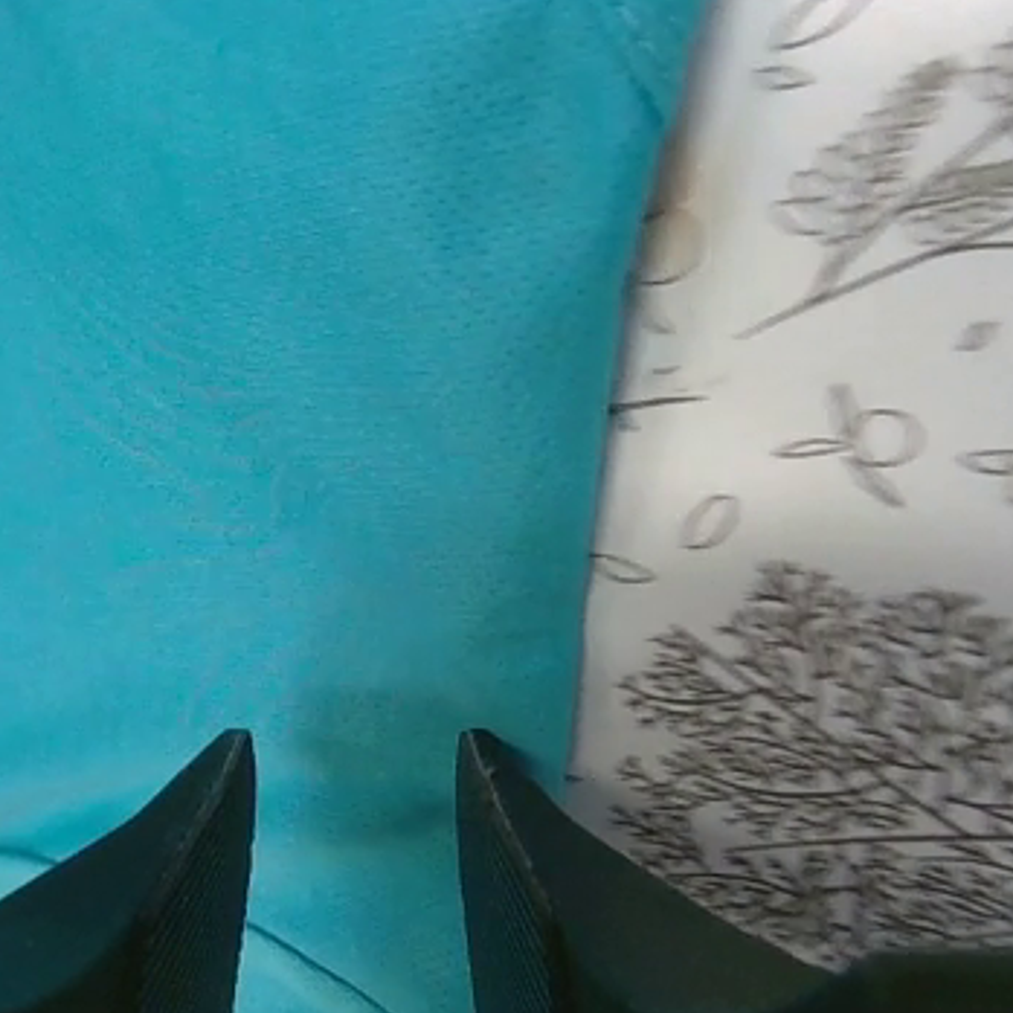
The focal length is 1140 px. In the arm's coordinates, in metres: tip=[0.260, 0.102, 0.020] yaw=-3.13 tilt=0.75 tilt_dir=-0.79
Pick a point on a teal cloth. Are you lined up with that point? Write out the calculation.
Teal cloth: at (24, 341)
Where the gripper would land if lowered vertically: (404, 717)
Offset right in the image ≈ -0.068 m
Offset up in the image ≈ 0.047 m
Image right, in the arm's axes = (cos(yaw), sin(yaw)) = (cos(-3.13), sin(-3.13)) = (-1.000, -0.012)
Image up, in the arm's axes = (-sin(yaw), cos(yaw)) = (0.012, -1.000)
Move = offset right · image right + offset up · image up = -0.068 · (-1.000, -0.012) + 0.047 · (0.012, -1.000) = (0.069, -0.046) m
Goal = tip + move = (0.260, 0.102) + (0.069, -0.046) = (0.329, 0.056) m
Distance to move = √(0.069² + (-0.046)²) = 0.083 m
Lined up (within 0.02 m)? 0.083 ≥ 0.02, so no
